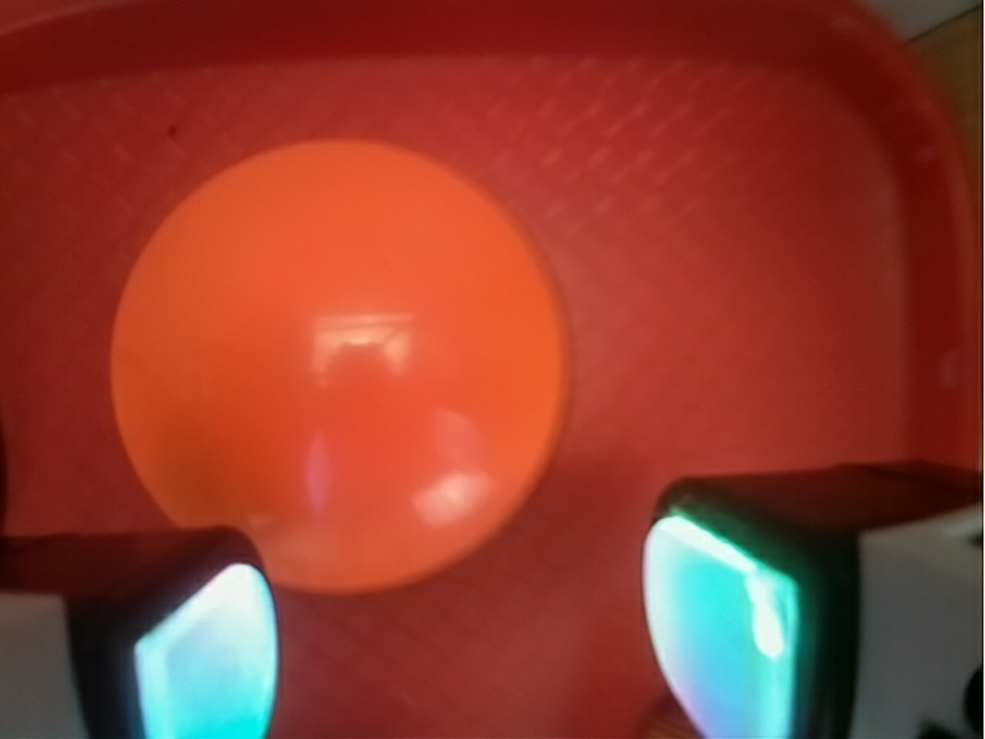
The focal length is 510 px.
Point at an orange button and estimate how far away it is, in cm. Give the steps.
Position in the image: (340, 350)
Endpoints: (146, 250), (538, 476)
Size in the image = sqrt((538 - 146)^2 + (476 - 250)^2) = 452 px
Real size ≈ 7.0 cm
Distance from the camera = focal length * real size / size in the image = 510 * 7.0 / 452 = 7.9 cm
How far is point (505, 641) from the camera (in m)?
0.11
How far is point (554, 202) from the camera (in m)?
0.11
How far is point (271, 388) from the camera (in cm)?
7.7
